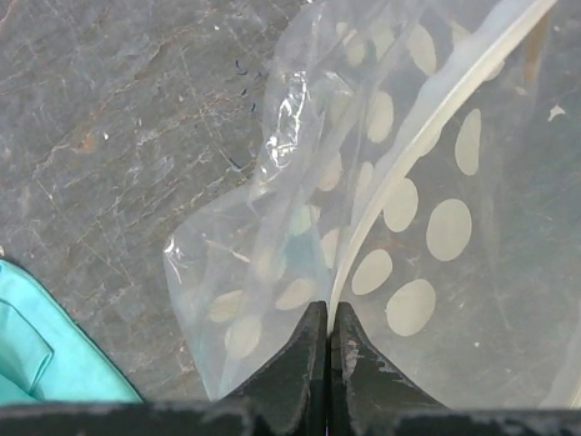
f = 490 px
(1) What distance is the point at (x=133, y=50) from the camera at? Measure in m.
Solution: 0.399 m
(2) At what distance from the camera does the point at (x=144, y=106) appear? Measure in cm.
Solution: 39.4 cm
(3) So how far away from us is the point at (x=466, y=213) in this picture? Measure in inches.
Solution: 12.3 in
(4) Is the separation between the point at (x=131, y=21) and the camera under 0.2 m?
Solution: no
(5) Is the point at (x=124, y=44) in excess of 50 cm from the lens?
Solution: no
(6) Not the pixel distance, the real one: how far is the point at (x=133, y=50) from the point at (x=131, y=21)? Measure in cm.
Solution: 2.2 cm
